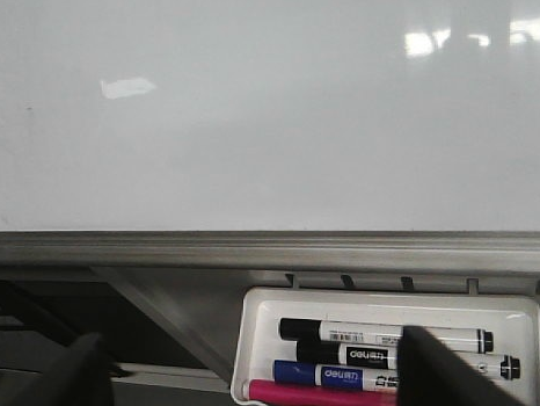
From this vantage point, how far off is the spot at pixel [63, 44]? approx. 0.278 m
Range to the spot at pixel [508, 58]? approx. 0.219 m
Camera distance of the spot at pixel [199, 31]? approx. 0.254 m
